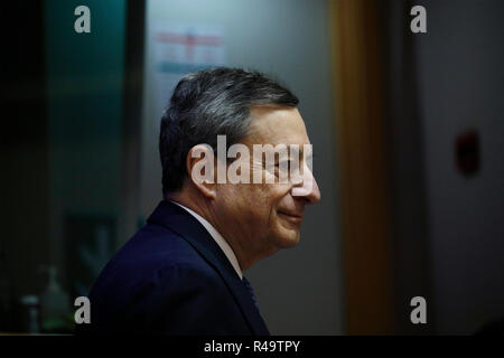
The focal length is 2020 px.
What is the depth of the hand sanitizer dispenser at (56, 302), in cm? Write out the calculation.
Opposite edges: (53, 266), (55, 330)
Physical size ≈ 10.2 cm
Size in pixels = √((55 − 53)² + (330 − 266)²) = 64 px
Distance = focal length × physical size / size in pixels = 2020 × 10.2 / 64 = 321.9 cm
